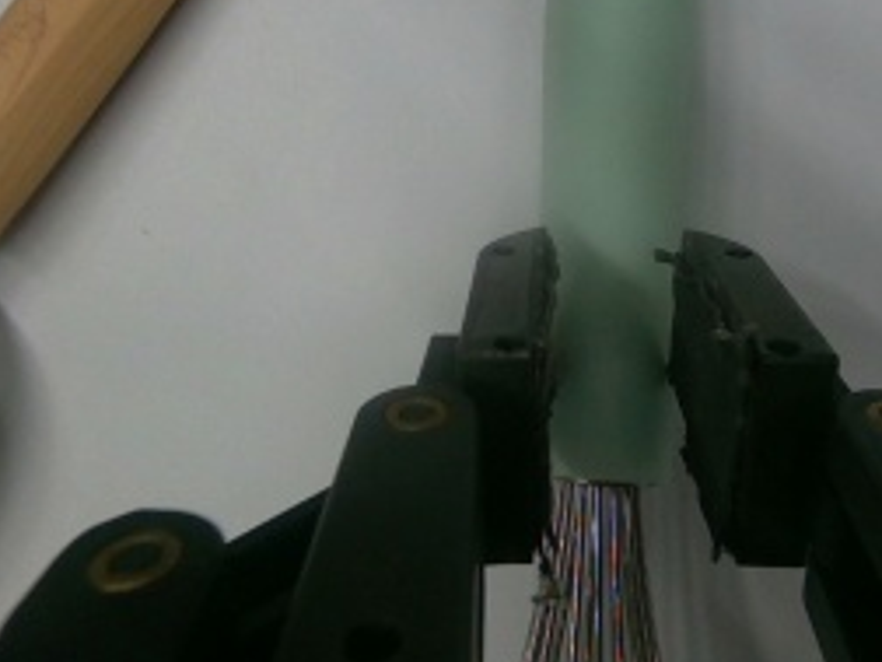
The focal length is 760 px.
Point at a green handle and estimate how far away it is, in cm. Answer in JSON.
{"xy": [617, 33], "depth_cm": 10.8}
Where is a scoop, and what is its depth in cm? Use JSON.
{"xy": [12, 113], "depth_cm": 13.3}
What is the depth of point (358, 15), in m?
0.149
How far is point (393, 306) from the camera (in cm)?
13.8
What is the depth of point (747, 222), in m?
0.135
